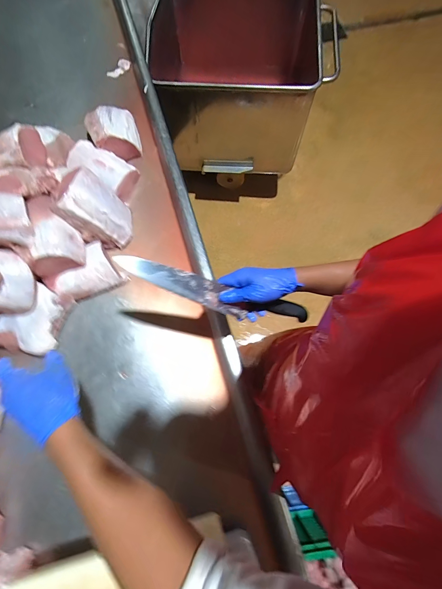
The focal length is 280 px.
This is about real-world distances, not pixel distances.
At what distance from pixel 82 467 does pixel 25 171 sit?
25.51 inches

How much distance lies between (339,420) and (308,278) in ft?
0.894

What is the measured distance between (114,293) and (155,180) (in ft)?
1.092

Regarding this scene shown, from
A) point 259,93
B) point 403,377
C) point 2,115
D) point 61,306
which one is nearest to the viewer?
point 403,377

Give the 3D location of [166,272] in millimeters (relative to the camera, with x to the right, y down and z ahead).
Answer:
(-92, -36, 477)

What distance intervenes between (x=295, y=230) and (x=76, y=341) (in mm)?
1435

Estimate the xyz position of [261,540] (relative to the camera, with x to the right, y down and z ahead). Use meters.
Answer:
(0.076, 0.465, 0.535)

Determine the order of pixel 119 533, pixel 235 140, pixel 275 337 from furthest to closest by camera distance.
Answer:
pixel 235 140
pixel 275 337
pixel 119 533

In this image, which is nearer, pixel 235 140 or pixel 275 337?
pixel 275 337

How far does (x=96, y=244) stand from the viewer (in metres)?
0.673

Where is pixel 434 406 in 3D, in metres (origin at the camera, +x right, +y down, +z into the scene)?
(0.130, 0.068, 0.172)

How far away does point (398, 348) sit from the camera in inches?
7.84

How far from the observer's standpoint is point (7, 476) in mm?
581

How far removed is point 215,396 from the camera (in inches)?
24.51

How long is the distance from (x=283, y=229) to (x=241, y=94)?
2.635 feet

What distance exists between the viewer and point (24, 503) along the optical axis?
22.83 inches

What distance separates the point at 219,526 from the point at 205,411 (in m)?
0.228

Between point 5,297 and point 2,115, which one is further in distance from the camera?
point 2,115

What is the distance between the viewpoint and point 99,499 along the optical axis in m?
0.292

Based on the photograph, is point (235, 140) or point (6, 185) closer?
point (6, 185)

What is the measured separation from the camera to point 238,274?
49.8 cm

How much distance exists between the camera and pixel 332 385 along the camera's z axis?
0.824 ft

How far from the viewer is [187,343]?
2.129 ft
